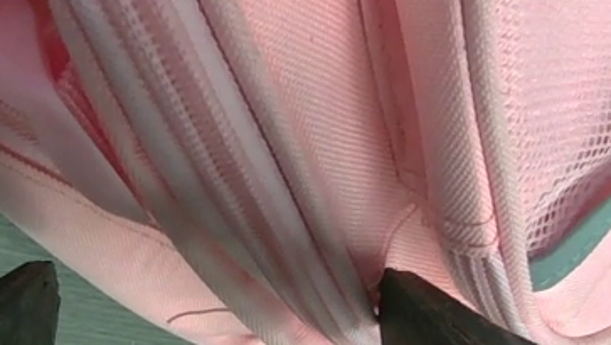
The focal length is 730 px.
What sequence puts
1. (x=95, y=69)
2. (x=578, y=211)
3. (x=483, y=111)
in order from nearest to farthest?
(x=95, y=69) < (x=483, y=111) < (x=578, y=211)

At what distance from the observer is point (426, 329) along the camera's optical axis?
0.12m

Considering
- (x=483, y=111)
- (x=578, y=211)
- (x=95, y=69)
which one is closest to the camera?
(x=95, y=69)

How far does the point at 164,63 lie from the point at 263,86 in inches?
0.58

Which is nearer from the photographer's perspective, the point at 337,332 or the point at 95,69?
the point at 95,69

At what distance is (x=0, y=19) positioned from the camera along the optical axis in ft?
0.33

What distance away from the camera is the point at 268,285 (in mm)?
131

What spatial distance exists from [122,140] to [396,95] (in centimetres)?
4.7

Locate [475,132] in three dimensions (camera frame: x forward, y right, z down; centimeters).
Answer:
(12.3, 2.7, -0.7)

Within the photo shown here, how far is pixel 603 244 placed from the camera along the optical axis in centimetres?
17.2

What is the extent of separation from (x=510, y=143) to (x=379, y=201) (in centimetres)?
2.4

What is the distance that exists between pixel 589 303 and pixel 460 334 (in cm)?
9.4

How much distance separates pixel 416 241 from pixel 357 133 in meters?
0.03

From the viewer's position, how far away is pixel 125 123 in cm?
10.3

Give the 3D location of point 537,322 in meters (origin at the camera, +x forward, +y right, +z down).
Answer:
(0.158, 0.048, 0.032)

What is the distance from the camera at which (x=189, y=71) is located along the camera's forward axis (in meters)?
0.10

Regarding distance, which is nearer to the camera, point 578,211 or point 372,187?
point 372,187

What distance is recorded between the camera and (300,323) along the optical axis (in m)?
0.14

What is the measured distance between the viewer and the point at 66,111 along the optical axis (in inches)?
4.08

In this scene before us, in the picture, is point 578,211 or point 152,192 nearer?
point 152,192

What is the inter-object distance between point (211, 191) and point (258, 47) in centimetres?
2.3

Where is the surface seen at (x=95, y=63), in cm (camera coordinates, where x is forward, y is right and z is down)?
(9.5, -2.8, -1.5)

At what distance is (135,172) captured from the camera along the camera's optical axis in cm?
10.9
